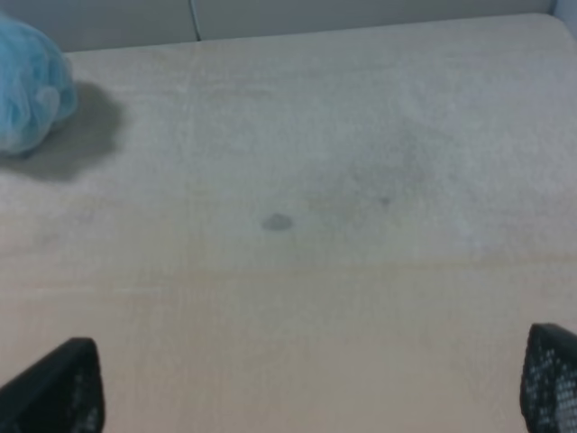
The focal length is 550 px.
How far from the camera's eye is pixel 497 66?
621mm

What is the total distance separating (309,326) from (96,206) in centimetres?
22.9

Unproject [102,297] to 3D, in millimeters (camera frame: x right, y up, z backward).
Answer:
(-147, -63, -433)

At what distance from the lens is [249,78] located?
0.624 metres

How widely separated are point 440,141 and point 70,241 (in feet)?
1.160

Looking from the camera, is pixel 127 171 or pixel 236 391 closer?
pixel 236 391

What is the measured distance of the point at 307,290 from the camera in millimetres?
428

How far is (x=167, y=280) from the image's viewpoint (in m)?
0.441

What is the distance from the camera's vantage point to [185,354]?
39.7cm

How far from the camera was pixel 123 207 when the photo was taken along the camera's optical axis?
497mm

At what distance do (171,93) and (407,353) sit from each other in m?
0.386

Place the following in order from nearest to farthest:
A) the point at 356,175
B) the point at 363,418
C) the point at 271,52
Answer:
the point at 363,418, the point at 356,175, the point at 271,52

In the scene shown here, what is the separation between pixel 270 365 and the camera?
387 mm

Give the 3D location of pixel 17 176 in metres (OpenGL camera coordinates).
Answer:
(-0.260, 0.039, -0.528)

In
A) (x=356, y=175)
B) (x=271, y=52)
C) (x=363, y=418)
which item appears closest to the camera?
(x=363, y=418)

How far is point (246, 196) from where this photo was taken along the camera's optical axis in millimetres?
500

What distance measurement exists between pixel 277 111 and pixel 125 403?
1.086ft

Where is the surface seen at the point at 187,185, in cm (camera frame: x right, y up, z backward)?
(-9.6, 3.0, -51.3)

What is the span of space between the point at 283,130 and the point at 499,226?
228 millimetres

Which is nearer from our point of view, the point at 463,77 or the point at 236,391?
the point at 236,391

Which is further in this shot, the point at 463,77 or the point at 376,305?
the point at 463,77

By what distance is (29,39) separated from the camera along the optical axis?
511mm

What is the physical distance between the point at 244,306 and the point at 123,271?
0.107 metres
